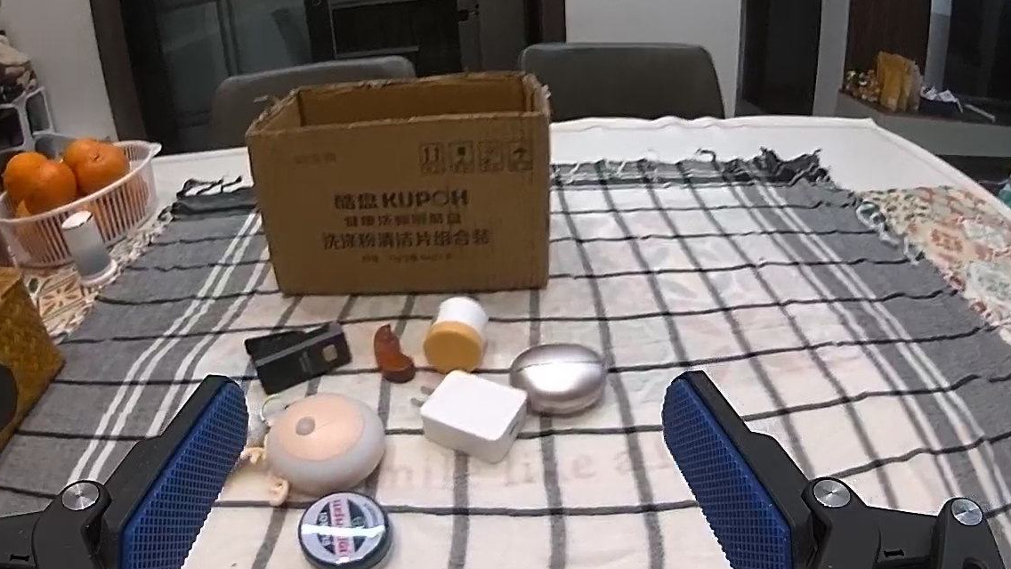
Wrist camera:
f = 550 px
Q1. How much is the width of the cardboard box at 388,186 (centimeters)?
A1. 22.8 cm

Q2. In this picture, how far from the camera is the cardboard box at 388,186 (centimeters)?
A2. 40.6 cm

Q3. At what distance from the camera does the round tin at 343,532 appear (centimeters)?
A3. 24.3 cm

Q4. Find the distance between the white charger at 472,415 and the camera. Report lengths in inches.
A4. 12.1 in

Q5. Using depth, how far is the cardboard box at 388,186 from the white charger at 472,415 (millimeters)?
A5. 181 mm

